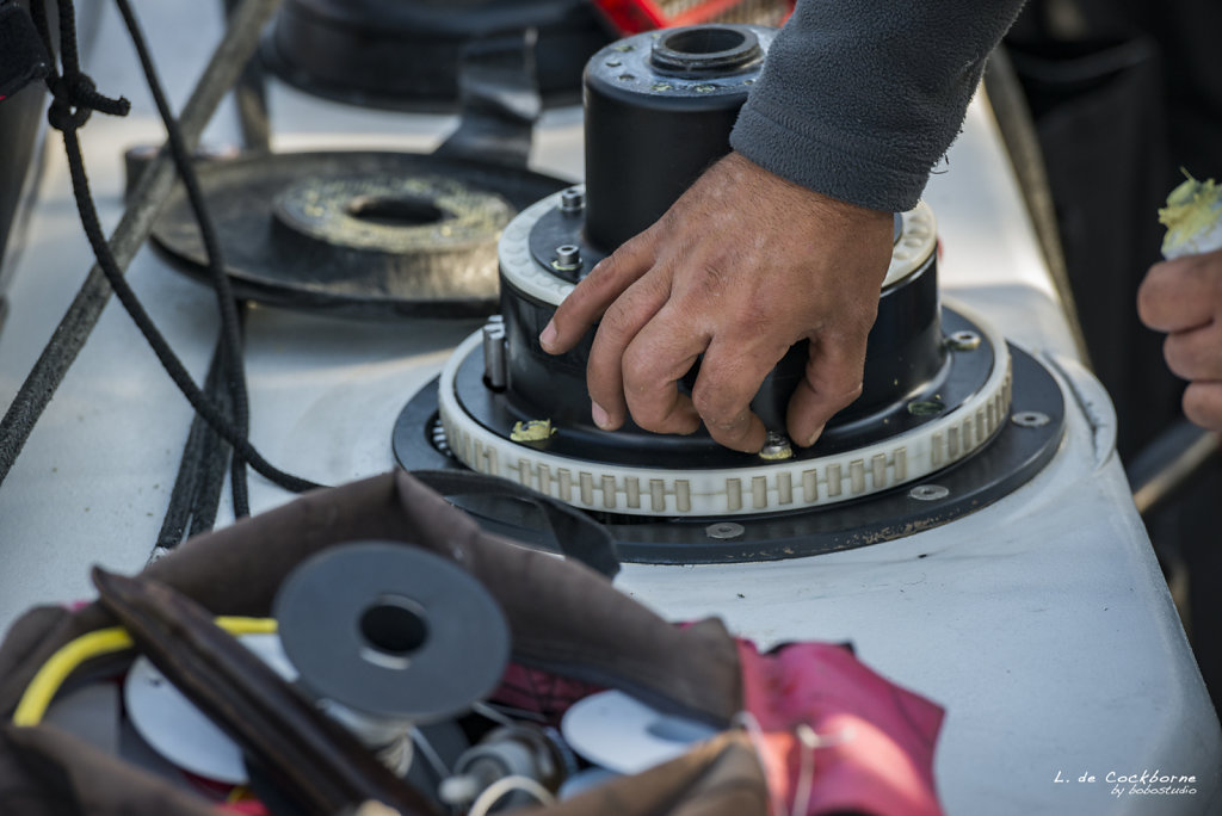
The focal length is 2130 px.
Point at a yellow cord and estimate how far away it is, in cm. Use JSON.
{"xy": [98, 648], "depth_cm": 58.4}
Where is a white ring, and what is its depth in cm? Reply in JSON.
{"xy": [730, 481], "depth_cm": 76.7}
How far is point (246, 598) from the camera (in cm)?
62.2
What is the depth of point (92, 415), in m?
0.877
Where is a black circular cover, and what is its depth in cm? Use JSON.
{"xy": [355, 261], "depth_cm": 95.0}
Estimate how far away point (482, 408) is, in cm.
81.6
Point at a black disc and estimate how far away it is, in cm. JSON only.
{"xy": [787, 526], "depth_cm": 77.4}
